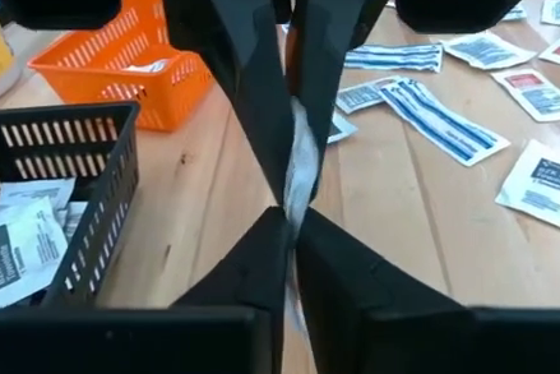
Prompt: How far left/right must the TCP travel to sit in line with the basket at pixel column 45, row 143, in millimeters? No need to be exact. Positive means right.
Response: -139

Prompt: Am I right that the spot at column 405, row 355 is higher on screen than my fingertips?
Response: no

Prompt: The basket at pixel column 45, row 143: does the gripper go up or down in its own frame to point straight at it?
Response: down

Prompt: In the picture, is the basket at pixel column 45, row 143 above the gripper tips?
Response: yes

